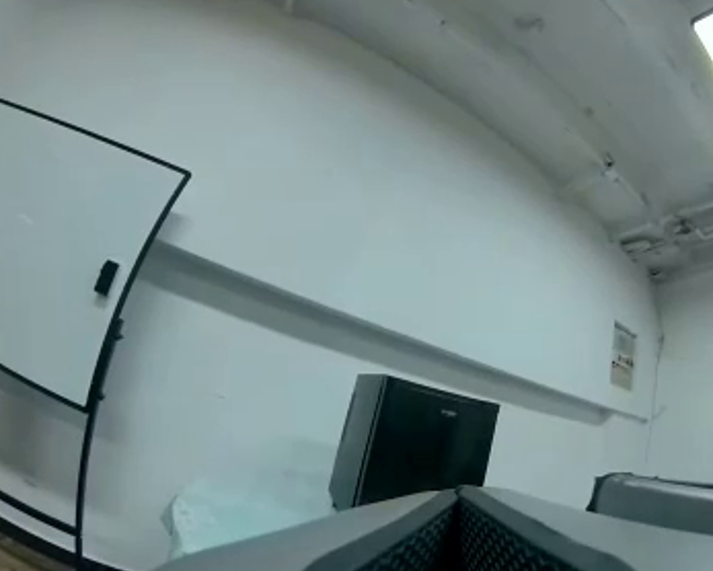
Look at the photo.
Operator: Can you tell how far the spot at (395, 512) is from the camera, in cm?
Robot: About 8.5 cm.
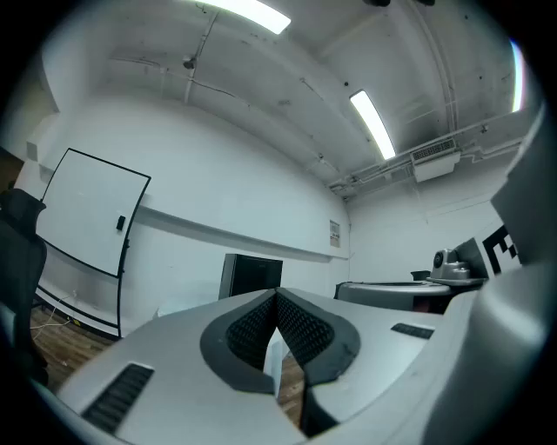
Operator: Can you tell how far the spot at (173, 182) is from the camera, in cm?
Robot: About 110.2 cm.
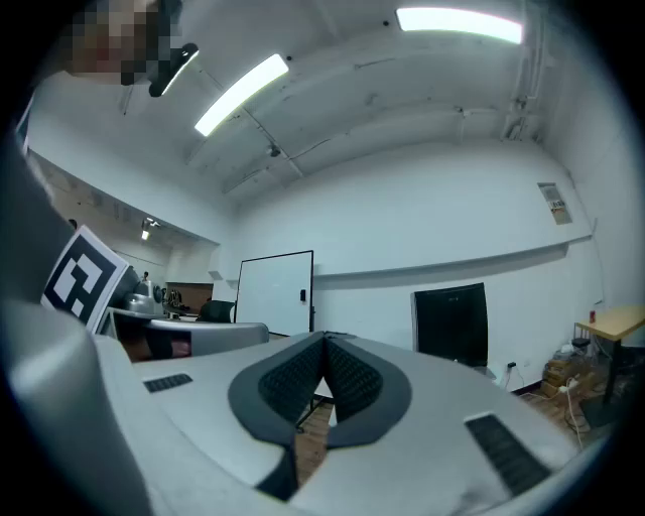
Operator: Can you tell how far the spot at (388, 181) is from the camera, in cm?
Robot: About 158.4 cm.
